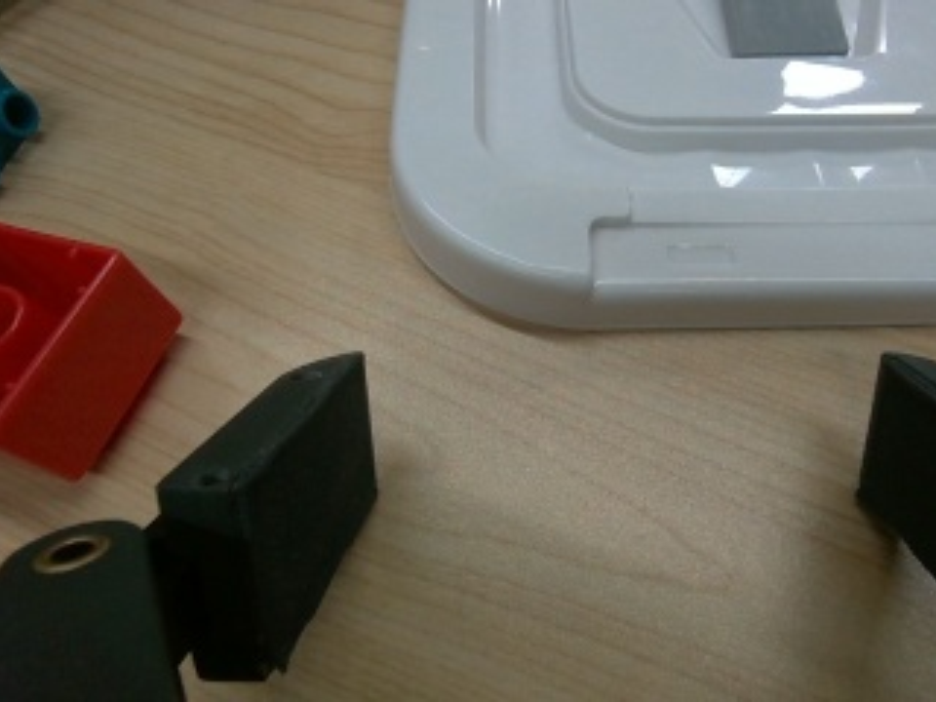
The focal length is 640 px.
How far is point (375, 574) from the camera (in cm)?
9.5
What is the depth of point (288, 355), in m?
0.113
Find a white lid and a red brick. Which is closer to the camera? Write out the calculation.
White lid: pixel (823, 162), depth ≈ 12.8 cm
Red brick: pixel (36, 334), depth ≈ 9.3 cm
Compare the depths: 9.3 < 12.8
Closer: red brick
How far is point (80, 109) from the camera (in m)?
0.144
